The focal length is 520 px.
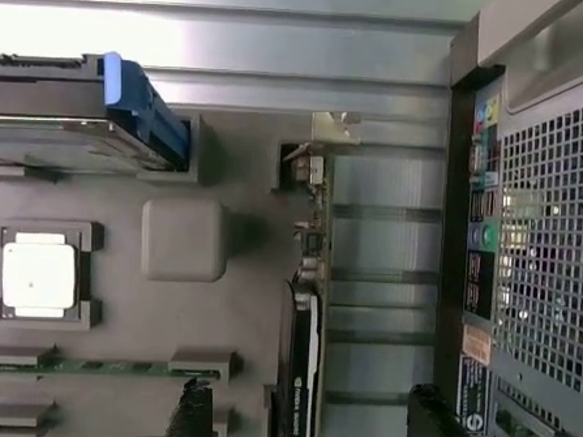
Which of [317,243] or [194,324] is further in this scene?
[194,324]

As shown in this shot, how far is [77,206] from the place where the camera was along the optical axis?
0.313 m

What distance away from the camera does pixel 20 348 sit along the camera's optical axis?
0.993 ft

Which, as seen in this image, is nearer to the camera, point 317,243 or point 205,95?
point 317,243

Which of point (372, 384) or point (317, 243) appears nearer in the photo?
point (317, 243)

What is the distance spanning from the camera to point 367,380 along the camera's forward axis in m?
0.326

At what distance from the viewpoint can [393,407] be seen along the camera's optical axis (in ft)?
1.070

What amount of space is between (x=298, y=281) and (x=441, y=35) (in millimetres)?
185

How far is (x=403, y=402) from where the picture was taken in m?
0.326

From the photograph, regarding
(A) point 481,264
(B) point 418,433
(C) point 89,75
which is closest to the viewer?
(B) point 418,433

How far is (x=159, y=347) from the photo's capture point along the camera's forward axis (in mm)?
316

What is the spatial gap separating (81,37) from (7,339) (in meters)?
0.193

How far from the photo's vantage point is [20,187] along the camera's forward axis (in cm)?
31.1

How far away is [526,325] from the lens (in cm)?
23.6

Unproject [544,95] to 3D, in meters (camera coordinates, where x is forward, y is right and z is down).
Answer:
(0.236, 0.115, -0.056)

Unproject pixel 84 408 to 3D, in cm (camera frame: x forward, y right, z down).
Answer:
(31.2, -12.9, 11.9)

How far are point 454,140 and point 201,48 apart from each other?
16.6cm

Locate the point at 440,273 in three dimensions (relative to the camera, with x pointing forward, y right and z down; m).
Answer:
(0.314, 0.091, 0.034)

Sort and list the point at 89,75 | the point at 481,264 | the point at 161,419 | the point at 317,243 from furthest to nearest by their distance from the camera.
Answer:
the point at 161,419 > the point at 481,264 > the point at 317,243 > the point at 89,75

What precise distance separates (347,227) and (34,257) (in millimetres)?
189

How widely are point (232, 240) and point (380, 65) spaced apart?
14.4 cm

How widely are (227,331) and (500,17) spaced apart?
0.229 meters

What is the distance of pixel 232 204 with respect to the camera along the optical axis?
0.319 m
